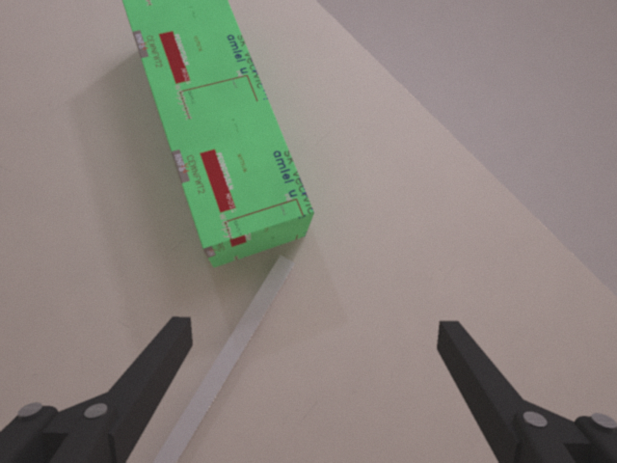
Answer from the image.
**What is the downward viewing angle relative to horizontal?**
72°

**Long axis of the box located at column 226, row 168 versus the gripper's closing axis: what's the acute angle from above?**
68°

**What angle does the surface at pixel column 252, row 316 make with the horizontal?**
0°

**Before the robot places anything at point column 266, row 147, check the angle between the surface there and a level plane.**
0°

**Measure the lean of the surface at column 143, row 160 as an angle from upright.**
90°

